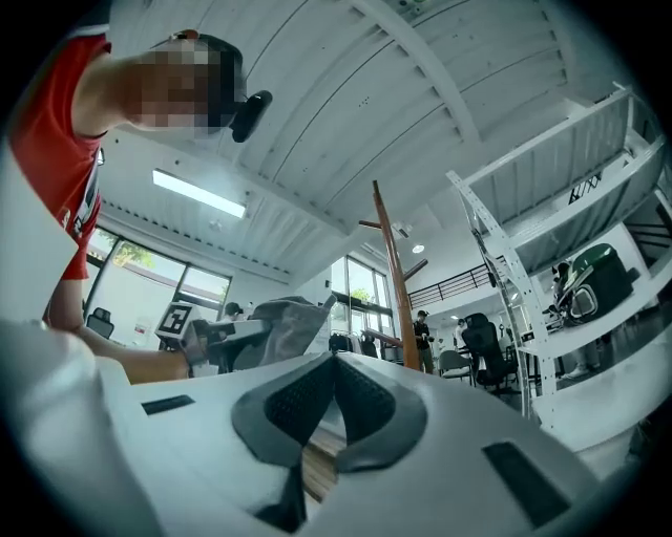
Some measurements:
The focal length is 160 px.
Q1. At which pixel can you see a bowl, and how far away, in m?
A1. not in view

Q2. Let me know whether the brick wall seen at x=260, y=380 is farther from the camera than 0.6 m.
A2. not found

Q3. At which pixel can you see any pole, and how far away, in m?
A3. x=399, y=283, 0.38 m

Q4. Which is closest to the camera between the surface at x=353, y=172 and the surface at x=389, y=124?
A4. surface at x=389, y=124

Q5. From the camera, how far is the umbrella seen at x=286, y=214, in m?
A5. not found

Q6. Report the depth value at the surface at x=455, y=196. Measure in m.
A6. 3.85

